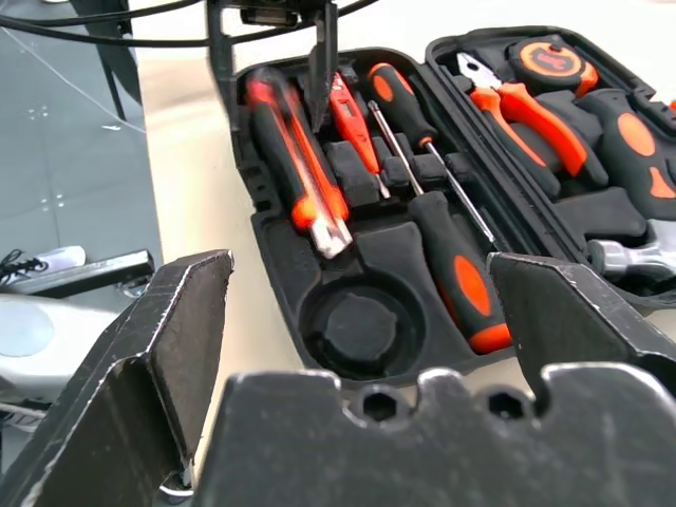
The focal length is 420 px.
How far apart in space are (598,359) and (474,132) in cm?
22.8

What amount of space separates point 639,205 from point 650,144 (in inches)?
1.94

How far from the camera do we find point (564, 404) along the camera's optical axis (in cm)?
4.9

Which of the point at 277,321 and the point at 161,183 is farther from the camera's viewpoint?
the point at 161,183

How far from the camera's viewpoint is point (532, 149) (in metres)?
0.267

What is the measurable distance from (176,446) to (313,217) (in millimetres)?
164

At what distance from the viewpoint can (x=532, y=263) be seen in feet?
0.274

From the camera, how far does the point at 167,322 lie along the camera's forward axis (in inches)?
2.48

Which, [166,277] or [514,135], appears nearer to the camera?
[166,277]

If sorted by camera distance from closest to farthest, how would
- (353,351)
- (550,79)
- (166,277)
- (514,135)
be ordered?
(166,277) → (353,351) → (514,135) → (550,79)

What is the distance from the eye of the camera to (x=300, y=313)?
0.193 m

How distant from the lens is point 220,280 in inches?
3.70

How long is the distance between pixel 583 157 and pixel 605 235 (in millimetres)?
56

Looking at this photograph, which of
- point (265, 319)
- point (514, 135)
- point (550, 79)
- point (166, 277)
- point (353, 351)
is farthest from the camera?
point (550, 79)

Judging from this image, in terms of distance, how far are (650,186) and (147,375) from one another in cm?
27.8

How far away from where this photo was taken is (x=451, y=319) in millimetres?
194

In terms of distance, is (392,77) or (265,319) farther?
(392,77)

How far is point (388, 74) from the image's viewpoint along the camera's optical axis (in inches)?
11.88

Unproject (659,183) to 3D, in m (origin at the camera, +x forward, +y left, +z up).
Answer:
(0.240, -0.185, 0.038)

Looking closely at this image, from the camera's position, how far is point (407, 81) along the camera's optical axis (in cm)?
30.8

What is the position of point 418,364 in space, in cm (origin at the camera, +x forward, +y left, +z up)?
(17.9, -3.5, -4.9)

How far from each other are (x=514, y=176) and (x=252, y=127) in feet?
0.527

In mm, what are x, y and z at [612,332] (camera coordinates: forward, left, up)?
(62, -41, -12)
